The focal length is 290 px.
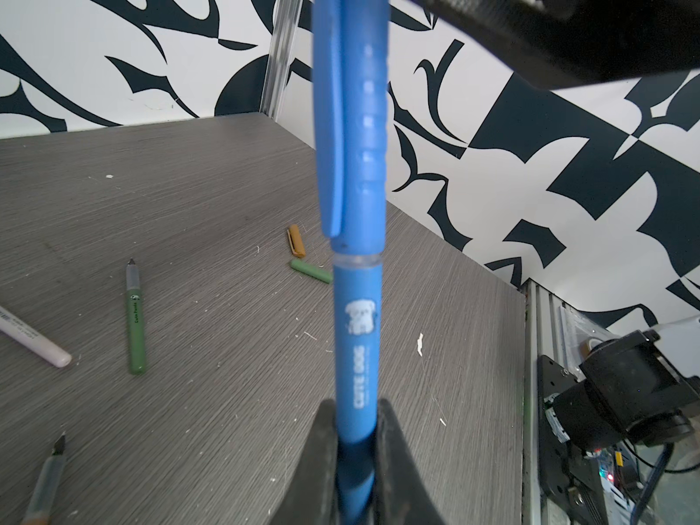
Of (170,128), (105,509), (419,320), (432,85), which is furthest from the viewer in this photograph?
(432,85)

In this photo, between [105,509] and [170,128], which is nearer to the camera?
[105,509]

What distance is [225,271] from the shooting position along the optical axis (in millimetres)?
355

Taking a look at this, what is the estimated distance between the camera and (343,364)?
66mm

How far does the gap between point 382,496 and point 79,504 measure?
0.783ft

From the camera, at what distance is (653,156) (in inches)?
18.43

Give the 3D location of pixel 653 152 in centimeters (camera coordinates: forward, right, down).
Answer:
(46.7, 49.1, -16.6)

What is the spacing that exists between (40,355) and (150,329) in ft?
0.24

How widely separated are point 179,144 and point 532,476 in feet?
2.18

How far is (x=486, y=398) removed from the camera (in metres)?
0.38

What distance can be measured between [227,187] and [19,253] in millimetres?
247

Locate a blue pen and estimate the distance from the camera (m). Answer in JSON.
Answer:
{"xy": [358, 341], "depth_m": 0.064}

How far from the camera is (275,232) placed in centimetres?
43.9

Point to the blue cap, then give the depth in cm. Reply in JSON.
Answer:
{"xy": [348, 137], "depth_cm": 5.3}

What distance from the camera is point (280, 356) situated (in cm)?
30.8

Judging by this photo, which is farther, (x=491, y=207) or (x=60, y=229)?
(x=491, y=207)

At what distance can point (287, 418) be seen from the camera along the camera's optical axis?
0.891 ft

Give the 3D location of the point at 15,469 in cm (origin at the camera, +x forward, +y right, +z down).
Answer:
(19.0, -21.2, 12.3)

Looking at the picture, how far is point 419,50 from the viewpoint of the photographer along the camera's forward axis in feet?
1.83
